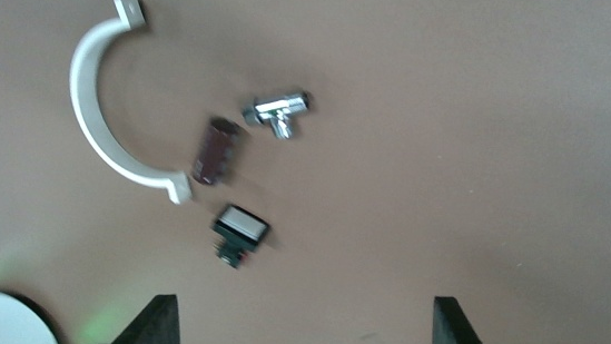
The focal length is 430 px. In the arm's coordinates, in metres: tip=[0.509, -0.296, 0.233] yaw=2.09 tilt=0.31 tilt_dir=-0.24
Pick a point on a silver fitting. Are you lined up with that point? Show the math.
Silver fitting: at (277, 111)
Where the gripper would land: (379, 145)
Offset right in the picture ≈ -0.086 m
Offset up in the picture ≈ 0.032 m
Picture right, in the arm's axes = (cos(yaw), sin(yaw)) = (cos(2.09), sin(2.09)) = (-0.496, 0.868)
Picture up, in the arm's axes = (-sin(yaw), cos(yaw)) = (-0.868, -0.496)
Move = offset right · picture right + offset up · picture up = -0.086 · (-0.496, 0.868) + 0.032 · (-0.868, -0.496) = (0.015, -0.091) m
New position = tip + move = (0.509, -0.296) + (0.015, -0.091) = (0.524, -0.387) m
Length of the move = √(0.015² + (-0.091)²) = 0.092 m
Lined up (within 0.02 m)? 0.092 ≥ 0.02, so no
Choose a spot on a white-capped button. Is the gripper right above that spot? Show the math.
White-capped button: at (240, 233)
Where the gripper would land: (379, 145)
Offset right in the picture ≈ -0.129 m
Offset up in the picture ≈ -0.087 m
Picture right, in the arm's axes = (cos(yaw), sin(yaw)) = (cos(2.09), sin(2.09)) = (-0.496, 0.868)
Picture up, in the arm's axes = (-sin(yaw), cos(yaw)) = (-0.868, -0.496)
Move = offset right · picture right + offset up · picture up = -0.129 · (-0.496, 0.868) + (-0.087) · (-0.868, -0.496) = (0.140, -0.069) m
New position = tip + move = (0.509, -0.296) + (0.140, -0.069) = (0.649, -0.365) m
Length of the move = √(0.140² + (-0.069)²) = 0.156 m
Lined up (within 0.02 m)? 0.156 ≥ 0.02, so no
